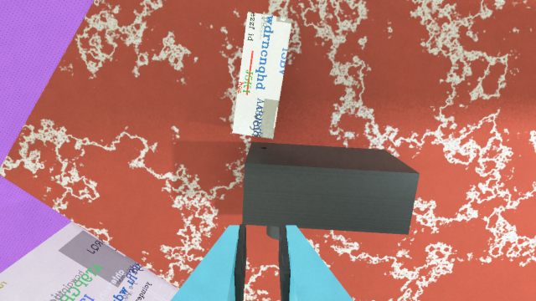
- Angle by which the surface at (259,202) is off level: 0°
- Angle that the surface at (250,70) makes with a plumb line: 90°
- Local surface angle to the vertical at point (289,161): 1°
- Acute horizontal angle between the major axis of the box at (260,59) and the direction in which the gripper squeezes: 82°
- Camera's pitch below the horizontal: 76°
